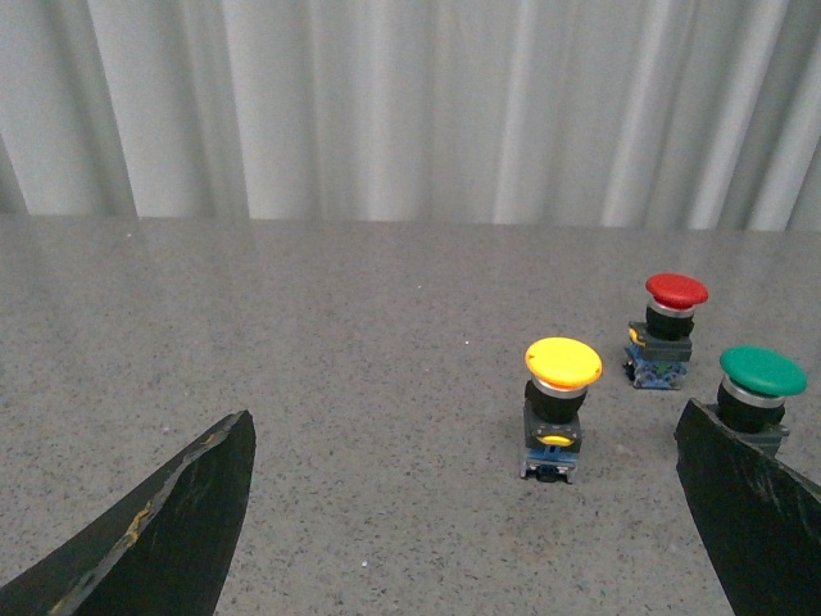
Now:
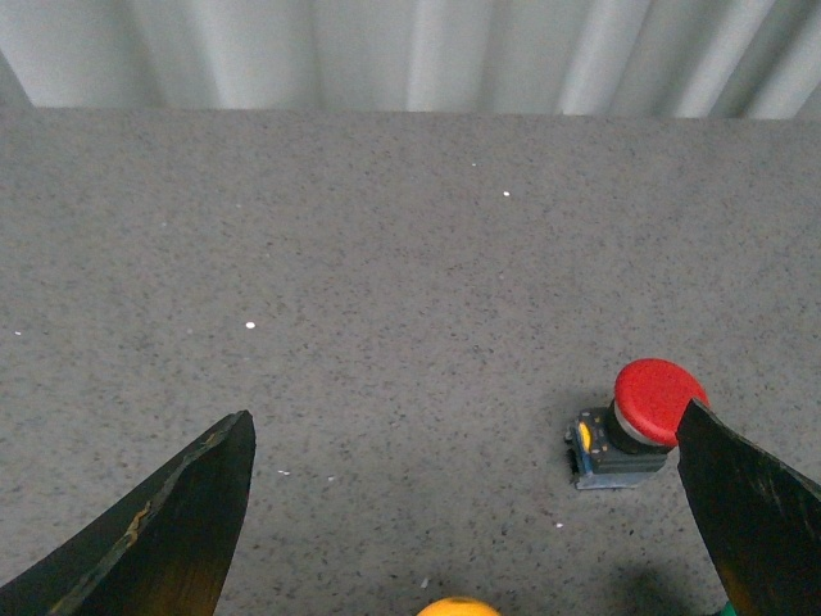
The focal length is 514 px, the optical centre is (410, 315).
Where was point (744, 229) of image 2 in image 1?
[749, 276]
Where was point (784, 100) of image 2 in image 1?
[771, 213]
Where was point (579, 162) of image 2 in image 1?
[619, 244]
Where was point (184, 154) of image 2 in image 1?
[347, 237]
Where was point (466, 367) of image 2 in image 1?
[548, 329]
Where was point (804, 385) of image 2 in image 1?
[804, 348]
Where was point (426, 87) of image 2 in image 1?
[506, 205]
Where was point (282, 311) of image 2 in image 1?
[421, 301]
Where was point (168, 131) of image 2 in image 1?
[335, 227]
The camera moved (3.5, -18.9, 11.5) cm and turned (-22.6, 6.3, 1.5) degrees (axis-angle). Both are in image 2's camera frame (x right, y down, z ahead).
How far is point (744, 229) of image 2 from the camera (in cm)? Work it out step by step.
In image 1: (749, 276)
Lens distortion: small
With the camera's turn undone = (749, 276) rotated by (22.6, -6.3, -1.5) degrees = (702, 55)
Disparity in y = 55 - 229 = -174 px
Pixels from centre = 55 - 315 = -260 px
Depth = (focal length * move down - pixels from centre * move ahead) / disparity = (514 * (-18.9) - (-260) * 11.5) / (-174) = (-9714.6 - (-2990)) / (-174) = -6724.6 / (-174) = 38.6 cm
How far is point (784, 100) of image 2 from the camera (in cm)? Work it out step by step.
In image 1: (771, 213)
Lens distortion: small
With the camera's turn undone = (771, 213) rotated by (22.6, -6.3, -1.5) degrees = (740, -22)
Disparity in y = -22 - 100 = -122 px
Pixels from centre = -22 - 315 = -337 px
Depth = (focal length * move down - pixels from centre * move ahead) / disparity = (514 * (-18.9) - (-337) * 11.5) / (-122) = (-9714.6 - (-3875.5)) / (-122) = -5839.1 / (-122) = 47.9 cm
